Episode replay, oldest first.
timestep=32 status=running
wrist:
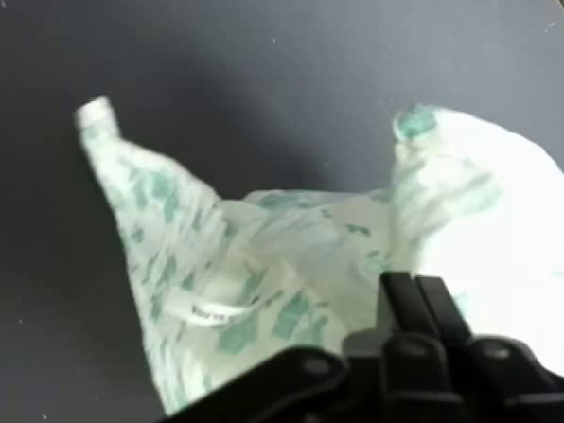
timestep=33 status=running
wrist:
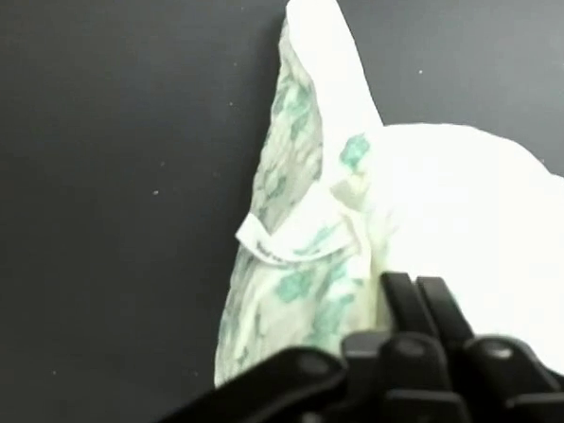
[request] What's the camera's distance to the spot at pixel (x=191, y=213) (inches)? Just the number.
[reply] 12.5
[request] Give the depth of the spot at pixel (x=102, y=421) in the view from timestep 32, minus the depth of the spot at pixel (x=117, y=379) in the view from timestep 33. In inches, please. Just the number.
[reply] 2.7
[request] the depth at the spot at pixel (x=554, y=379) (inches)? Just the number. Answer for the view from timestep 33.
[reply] 4.9
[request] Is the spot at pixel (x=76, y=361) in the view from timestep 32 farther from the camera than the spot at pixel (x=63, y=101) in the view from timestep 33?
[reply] Yep
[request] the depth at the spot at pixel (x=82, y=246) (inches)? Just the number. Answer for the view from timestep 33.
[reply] 12.5
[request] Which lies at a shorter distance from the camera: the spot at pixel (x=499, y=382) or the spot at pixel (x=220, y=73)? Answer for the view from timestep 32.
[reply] spot at pixel (x=499, y=382)
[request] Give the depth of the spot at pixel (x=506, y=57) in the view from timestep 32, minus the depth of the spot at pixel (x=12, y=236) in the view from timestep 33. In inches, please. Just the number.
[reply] 2.1
